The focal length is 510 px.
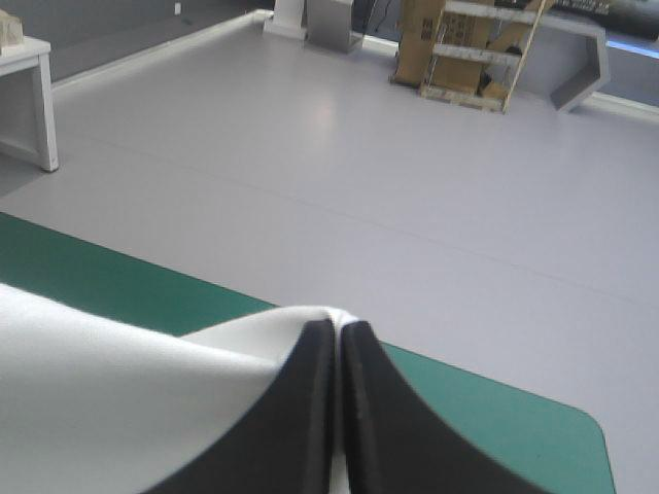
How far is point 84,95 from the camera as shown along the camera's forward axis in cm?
328.9

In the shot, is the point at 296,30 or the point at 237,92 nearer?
the point at 237,92

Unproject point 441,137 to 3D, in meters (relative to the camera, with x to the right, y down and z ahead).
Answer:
(0.848, -0.645, 3.824)

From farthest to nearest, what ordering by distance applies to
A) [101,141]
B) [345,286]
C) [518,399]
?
[101,141]
[345,286]
[518,399]

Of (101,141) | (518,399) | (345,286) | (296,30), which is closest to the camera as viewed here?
(518,399)

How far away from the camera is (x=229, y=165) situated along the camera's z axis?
9.332 ft

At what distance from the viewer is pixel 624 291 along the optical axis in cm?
245.1

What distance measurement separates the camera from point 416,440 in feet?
0.234

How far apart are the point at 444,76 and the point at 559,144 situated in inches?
49.20

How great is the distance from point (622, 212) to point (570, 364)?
1.714 meters

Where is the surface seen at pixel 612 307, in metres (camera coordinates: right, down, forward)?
(1.283, 0.380, 2.320)

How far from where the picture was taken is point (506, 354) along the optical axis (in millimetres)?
1920

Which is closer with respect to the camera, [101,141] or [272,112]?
[101,141]

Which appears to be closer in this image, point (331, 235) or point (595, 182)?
point (331, 235)

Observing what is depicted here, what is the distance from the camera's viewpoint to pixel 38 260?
770mm

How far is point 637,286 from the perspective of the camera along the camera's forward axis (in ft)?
8.263

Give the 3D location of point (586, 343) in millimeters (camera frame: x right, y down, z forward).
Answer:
(1038, 483, 2064)

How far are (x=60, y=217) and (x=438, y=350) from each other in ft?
5.387

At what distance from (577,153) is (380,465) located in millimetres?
4450

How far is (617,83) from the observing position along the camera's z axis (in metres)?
5.039

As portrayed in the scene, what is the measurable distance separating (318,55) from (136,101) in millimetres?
2357

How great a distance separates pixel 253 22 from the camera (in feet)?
19.283

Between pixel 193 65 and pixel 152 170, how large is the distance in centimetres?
186.5
